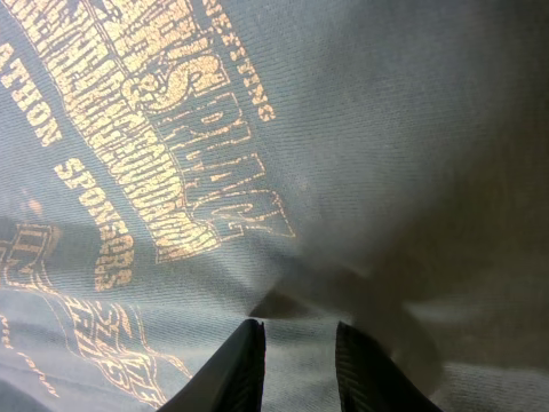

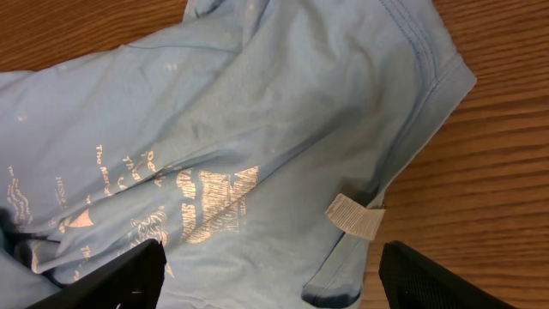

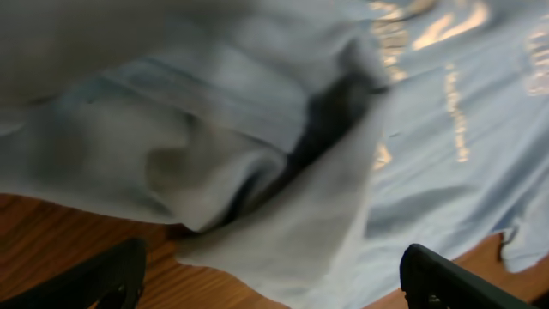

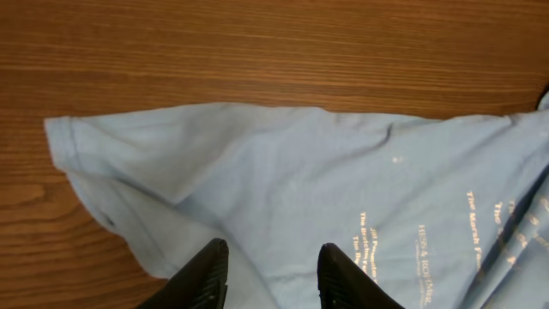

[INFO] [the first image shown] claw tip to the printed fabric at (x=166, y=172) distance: 54 mm
